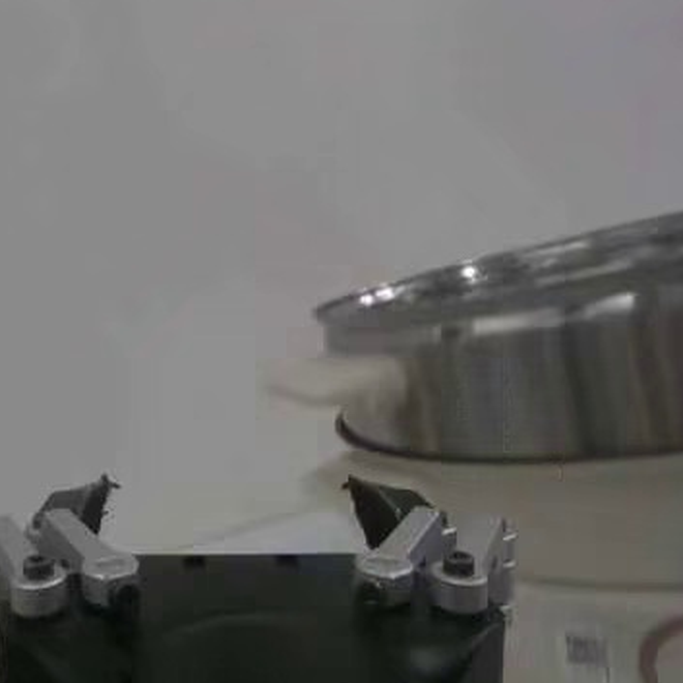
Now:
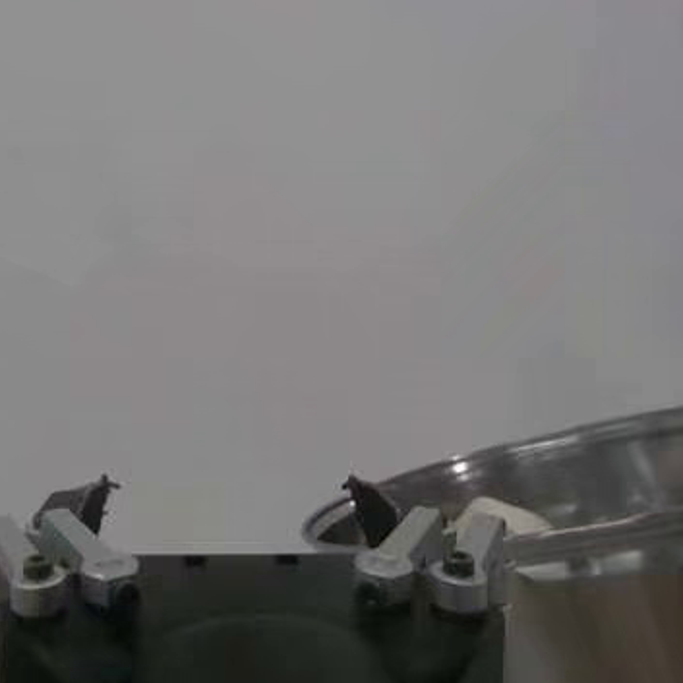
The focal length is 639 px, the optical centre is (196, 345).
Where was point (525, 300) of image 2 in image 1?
[541, 119]
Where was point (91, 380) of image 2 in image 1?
[96, 187]
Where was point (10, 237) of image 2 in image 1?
[7, 27]
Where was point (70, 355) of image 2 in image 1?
[74, 160]
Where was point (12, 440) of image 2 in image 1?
[17, 247]
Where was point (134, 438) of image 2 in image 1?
[139, 248]
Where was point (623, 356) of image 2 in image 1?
[632, 182]
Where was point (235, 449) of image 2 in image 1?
[239, 262]
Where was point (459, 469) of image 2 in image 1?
[463, 274]
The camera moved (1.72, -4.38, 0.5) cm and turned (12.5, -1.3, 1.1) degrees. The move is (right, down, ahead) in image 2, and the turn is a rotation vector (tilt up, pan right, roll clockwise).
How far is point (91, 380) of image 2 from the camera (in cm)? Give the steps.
Same point in image 1: (96, 187)
Lens distortion: small
Corrected for the turn = (96, 187) rotated by (-12.5, 1.3, -1.1) degrees = (112, 332)
Disparity in y = 332 - 380 = -48 px
Pixels from centre = 332 - 345 = -13 px
Depth = (focal length × move down - pixels from centre × move ahead) / disparity = (639 × (-4.38) - (-13) × 0.5) / (-48) = (-2798.82 - (-6.5)) / (-48) = -2792.32 / (-48) = 58.2 cm
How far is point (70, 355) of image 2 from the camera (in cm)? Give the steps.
Same point in image 1: (74, 160)
Lens distortion: small
Corrected for the turn = (74, 160) rotated by (-12.5, 1.3, -1.1) degrees = (91, 307)
Disparity in y = 307 - 355 = -48 px
Pixels from centre = 307 - 345 = -38 px
Depth = (focal length × move down - pixels from centre × move ahead) / disparity = (639 × (-4.38) - (-38) × 0.5) / (-48) = (-2798.82 - (-19)) / (-48) = -2779.82 / (-48) = 57.9 cm
